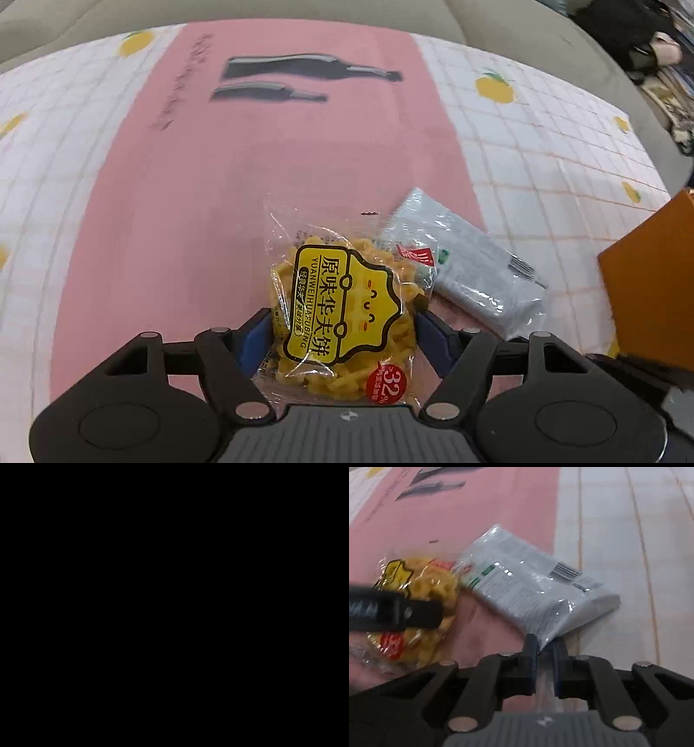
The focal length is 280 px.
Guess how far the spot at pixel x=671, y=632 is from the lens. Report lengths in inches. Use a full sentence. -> Seen from the camera, the spot at pixel x=671, y=632 lies at a depth of 6.1 inches.
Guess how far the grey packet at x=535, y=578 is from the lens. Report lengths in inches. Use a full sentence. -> Seen from the camera, the grey packet at x=535, y=578 lies at a depth of 6.4 inches.
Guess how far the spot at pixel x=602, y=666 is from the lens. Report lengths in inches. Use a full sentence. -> Seen from the camera, the spot at pixel x=602, y=666 lies at a depth of 3.4 inches.
